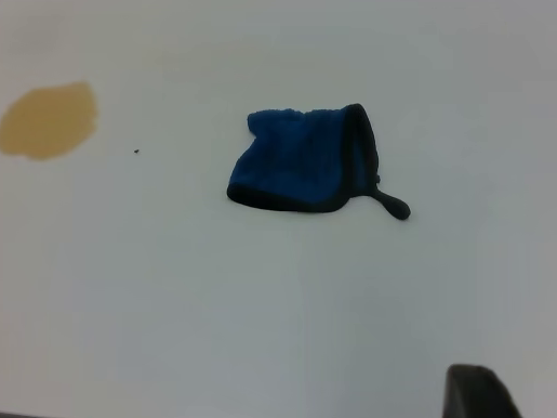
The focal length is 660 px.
Q: Estimate the distance from the camera to pixel [263, 217].
A: 55.5 centimeters
Q: How much distance separates the camera from pixel [488, 253]?
A: 53.4 centimeters
Q: camera to the blue rag located at [305, 161] distance pls
A: 58.1 centimeters
Q: Is the tea stain located at [45, 119] nearer than 30 centimeters to the camera or not?
A: no
Q: Looking at this photo, what's the depth of pixel [393, 104]?
A: 62.6 centimeters
Q: What is the distance between the blue rag located at [305, 161] and the tea stain located at [45, 119], measured point to point?
A: 24.5 centimeters
Q: Depth reading at pixel [512, 319]?
A: 50.2 centimeters
